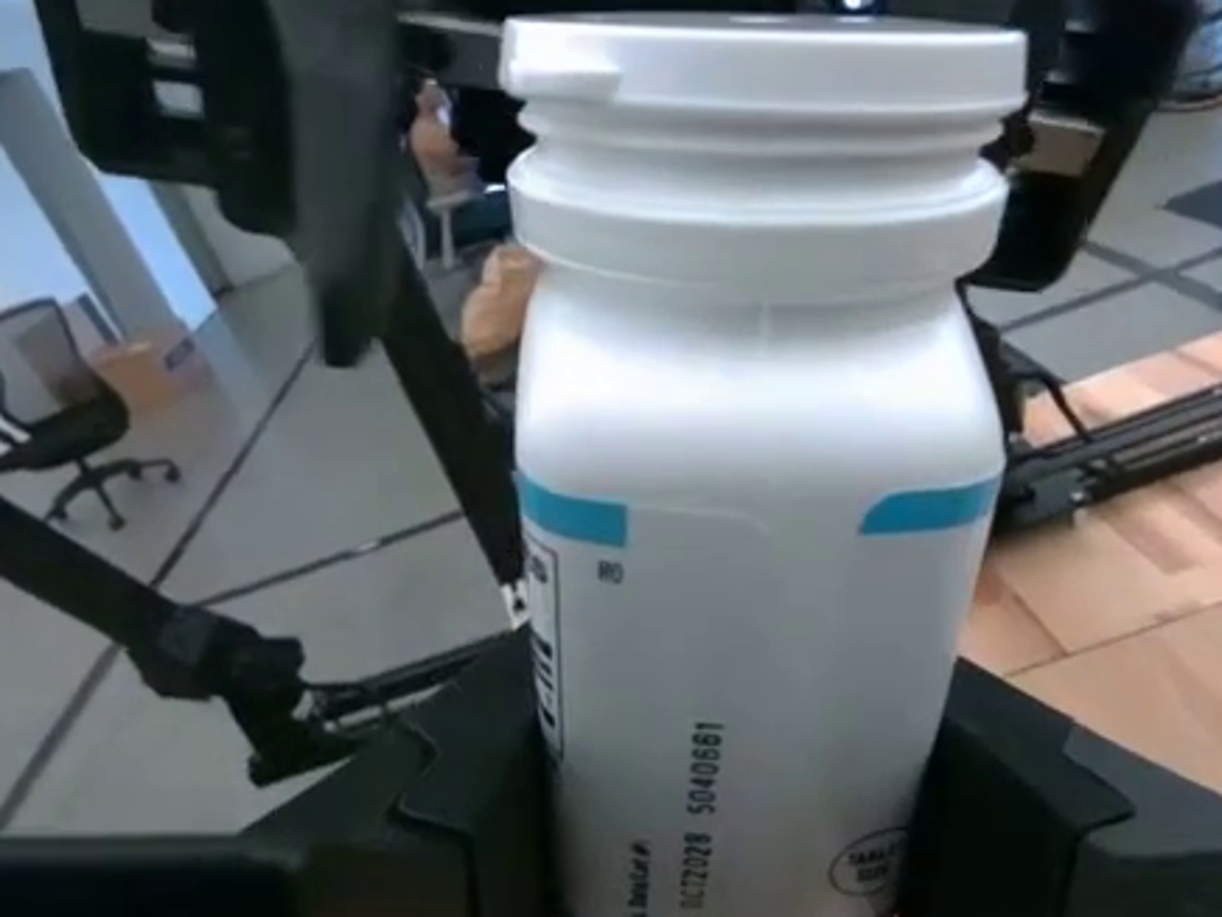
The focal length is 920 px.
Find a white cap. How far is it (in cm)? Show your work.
Pixel: (859, 65)
Edge pixels: (502, 56), (1021, 70)
Apparent size = sqrt((1021 - 502)^2 + (70 - 56)^2) = 519 px
Actual size: about 3.3 cm
Depth = focal length * actual size / apparent size = 920 * 3.3 / 519 = 5.8 cm
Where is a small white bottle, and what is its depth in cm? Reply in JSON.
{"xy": [760, 200], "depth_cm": 5.7}
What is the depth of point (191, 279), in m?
5.737
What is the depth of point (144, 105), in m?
0.151
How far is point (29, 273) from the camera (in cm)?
485.7
